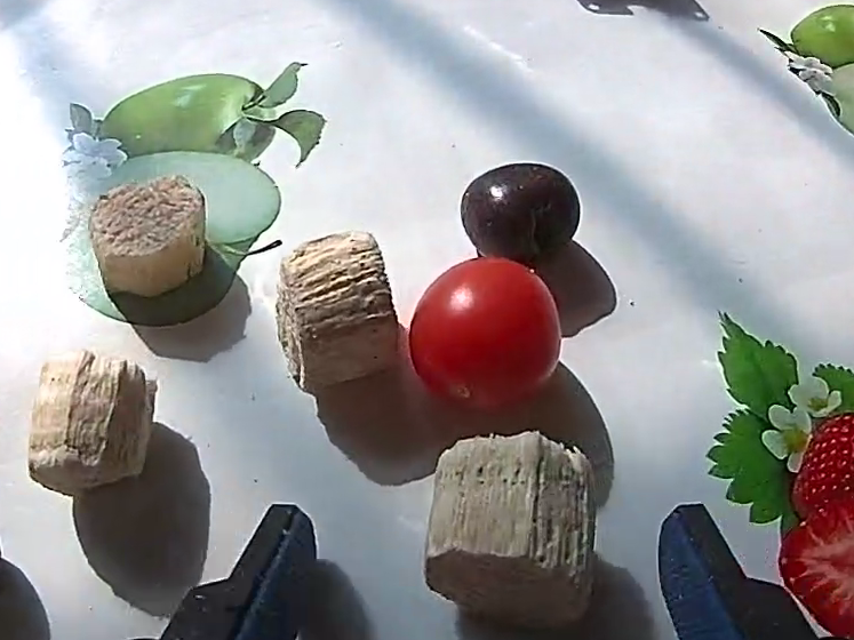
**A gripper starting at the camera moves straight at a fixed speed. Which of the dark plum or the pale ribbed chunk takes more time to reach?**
The dark plum.

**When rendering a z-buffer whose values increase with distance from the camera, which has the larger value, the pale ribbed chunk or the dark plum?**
The dark plum.

